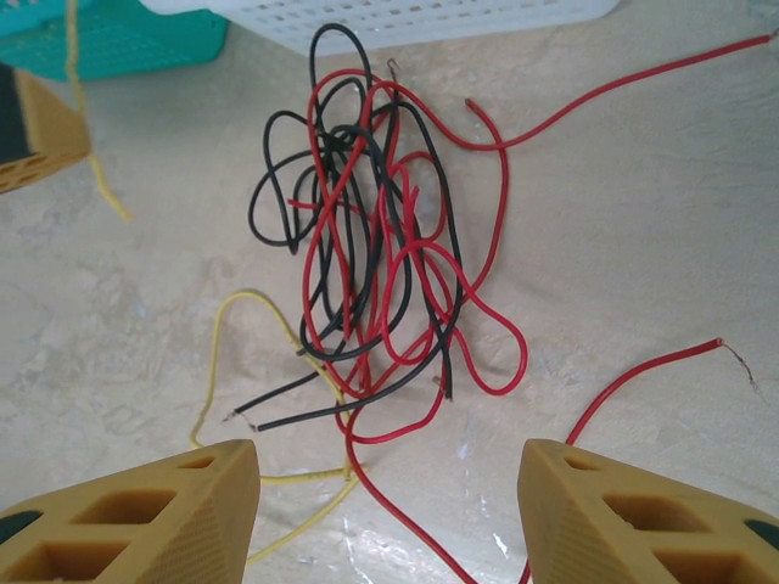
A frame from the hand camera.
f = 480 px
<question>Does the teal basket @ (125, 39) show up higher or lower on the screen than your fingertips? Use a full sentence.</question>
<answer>The teal basket @ (125, 39) is higher in the image.</answer>
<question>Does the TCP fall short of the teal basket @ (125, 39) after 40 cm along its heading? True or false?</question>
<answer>False</answer>
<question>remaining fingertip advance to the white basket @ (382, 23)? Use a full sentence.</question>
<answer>Depth-wise, along the approach, the white basket @ (382, 23) lies in front of the fingers by 0.222 m.</answer>
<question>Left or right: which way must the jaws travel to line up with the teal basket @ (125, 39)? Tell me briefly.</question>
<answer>Measured against the claw, the teal basket @ (125, 39) lies left.</answer>
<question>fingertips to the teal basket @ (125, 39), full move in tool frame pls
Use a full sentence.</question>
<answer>It's 0.175 m to the left, 0.078 m up and 0.281 m forward in the gripper's frame.</answer>
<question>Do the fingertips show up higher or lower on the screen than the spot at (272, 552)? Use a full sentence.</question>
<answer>The fingertips are higher in the photo.</answer>
